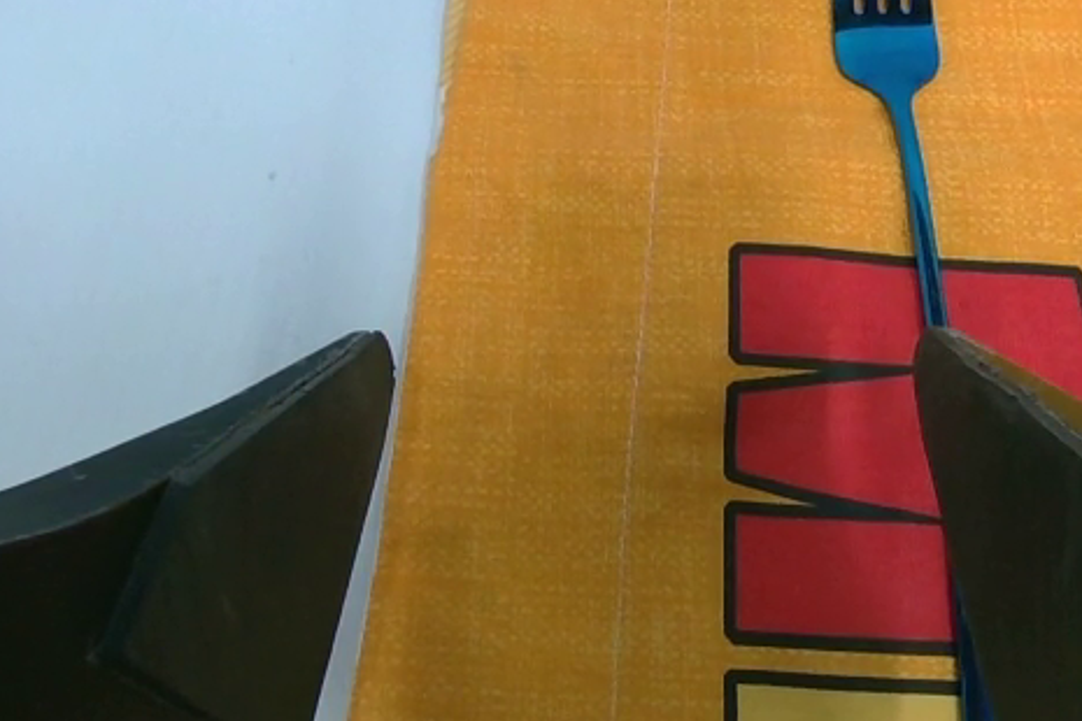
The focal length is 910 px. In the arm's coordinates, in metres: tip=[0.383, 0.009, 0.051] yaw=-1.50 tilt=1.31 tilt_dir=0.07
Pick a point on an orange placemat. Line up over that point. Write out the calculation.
Orange placemat: at (655, 584)
Spot straight below the gripper: (648, 407)
Offset right in the picture ≈ 0.001 m
Offset up in the picture ≈ -0.033 m
Picture right, in the arm's axes = (cos(yaw), sin(yaw)) = (cos(-1.50), sin(-1.50)) = (0.071, -0.997)
Picture up, in the arm's axes = (-sin(yaw), cos(yaw)) = (0.997, 0.071)
Move = offset right * picture right + offset up * picture up = 0.001 * (0.071, -0.997) + (-0.033) * (0.997, 0.071) = (-0.033, -0.003) m
Target = tip + move = (0.383, 0.009) + (-0.033, -0.003) = (0.350, 0.006) m
Distance to move = sqrt((-0.033)^2 + (-0.003)^2) = 0.033 m
Lined up before the move (within 0.02 m)? 0.033 >= 0.02, so no
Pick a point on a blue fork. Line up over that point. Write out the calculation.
Blue fork: at (887, 40)
Spot straight below the gripper: (648, 407)
Offset right in the picture ≈ 0.054 m
Offset up in the picture ≈ 0.084 m
Picture right, in the arm's axes = (cos(yaw), sin(yaw)) = (cos(-1.50), sin(-1.50)) = (0.071, -0.997)
Picture up, in the arm's axes = (-sin(yaw), cos(yaw)) = (0.997, 0.071)
Move = offset right * picture right + offset up * picture up = 0.054 * (0.071, -0.997) + 0.084 * (0.997, 0.071) = (0.088, -0.048) m
Target = tip + move = (0.383, 0.009) + (0.088, -0.048) = (0.471, -0.039) m
Distance to move = sqrt(0.088^2 + (-0.048)^2) = 0.100 m
Lined up before the move (within 0.02 m)? 0.100 >= 0.02, so no
